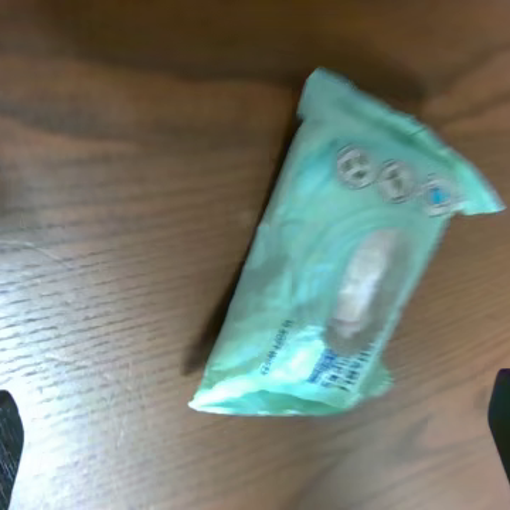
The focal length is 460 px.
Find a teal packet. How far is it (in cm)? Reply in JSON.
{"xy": [374, 186], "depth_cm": 15.5}
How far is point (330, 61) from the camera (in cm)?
16.4
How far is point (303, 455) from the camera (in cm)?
24.1
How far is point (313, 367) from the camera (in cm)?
17.5
